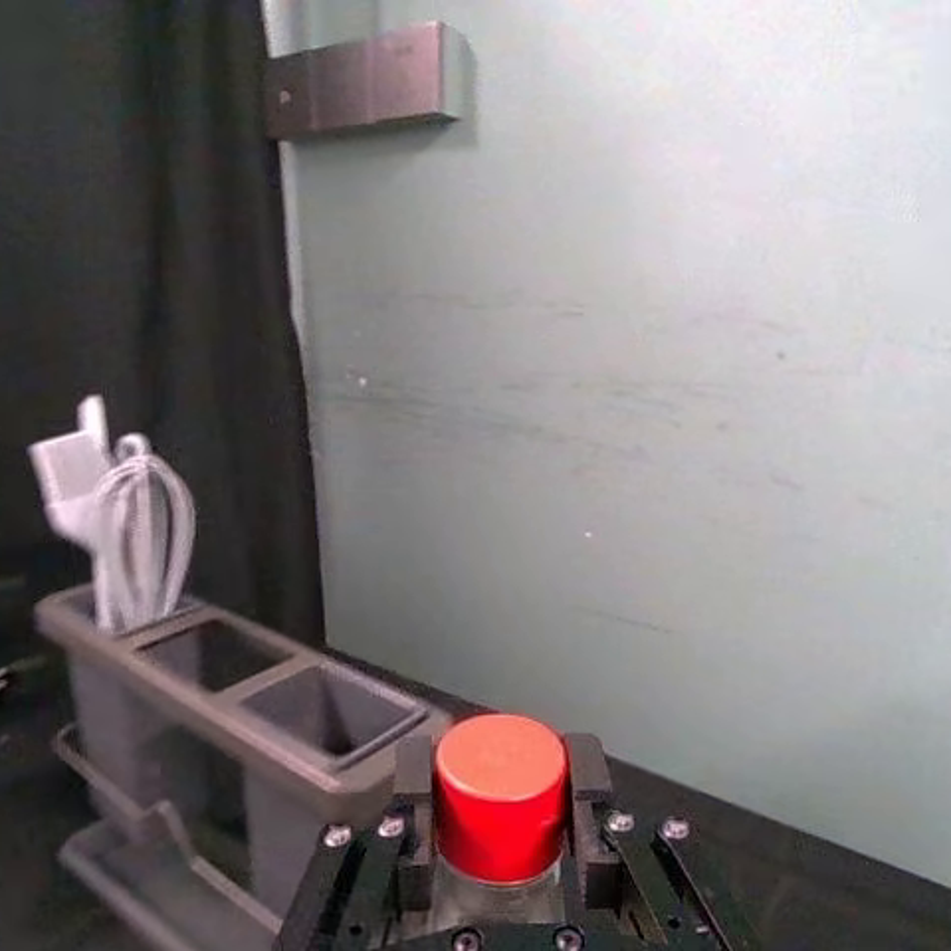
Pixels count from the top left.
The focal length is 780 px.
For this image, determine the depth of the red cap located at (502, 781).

About 5.6 in

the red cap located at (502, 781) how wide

About 1.0 in

